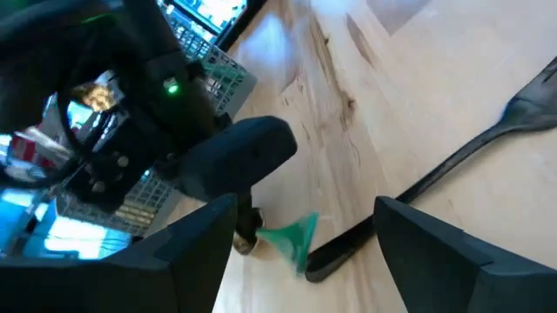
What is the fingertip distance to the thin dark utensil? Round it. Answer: 10 centimeters in a straight line.
